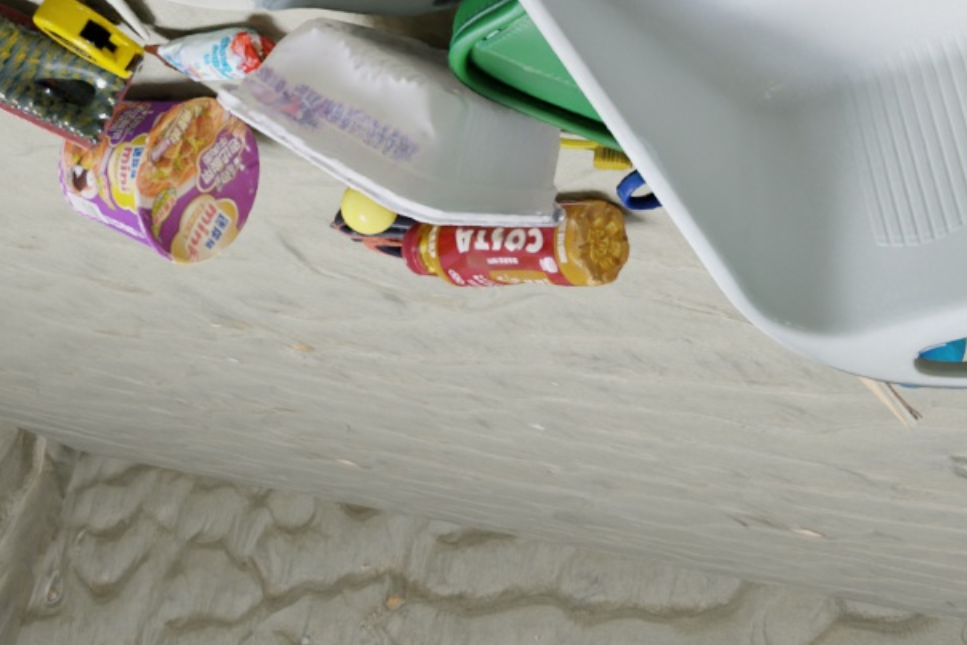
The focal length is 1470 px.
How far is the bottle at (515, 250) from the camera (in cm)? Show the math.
Edges: (399, 246), (628, 243)
Real span ≈ 15.8 cm
Span in pixels = sqrt((628 - 399)^2 + (246 - 243)^2) = 229 px
Distance = focal length * real span / span in pixels = 1470 * 15.8 / 229 = 101.4 cm
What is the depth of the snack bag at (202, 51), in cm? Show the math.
Edges: (163, 62), (275, 41)
Real span ≈ 6.7 cm
Span in pixels = sqrt((275 - 163)^2 + (62 - 41)^2) = 114 px
Distance = focal length * real span / span in pixels = 1470 * 6.7 / 114 = 86.4 cm
